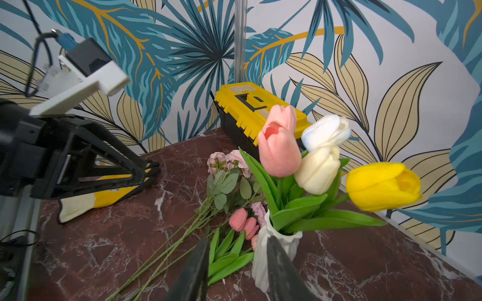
Input: If two balls were rolled at equal speed straight from the camera, one to the bloom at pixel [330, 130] and one to the wallpaper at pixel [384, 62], which object would be hit first, the bloom or the wallpaper?
Output: The bloom
Input: If some code reports x(the coral-pink fabric tulip at pixel [280, 155]) < x(the wallpaper) for this photo, which way across the image, left or right, does its x-axis run?
Output: Right
Input: Which side of the coral-pink fabric tulip at pixel [280, 155], right or left as the camera sees it, would you poke so that it slides closer to the yellow tulip at pixel [382, 185]?
Output: Left
Input: Flicking between left and right images of a stereo camera here, which would appear to jump more: the wallpaper or the bloom?
Output: The bloom
Input: Which side of the wallpaper would you tap to send it away from the middle of the picture, right or left?
Output: Left
Input: The yellow tulip at pixel [382, 185] lands on which side, left or right, if the image is flipped top-to-bottom?
Output: Right
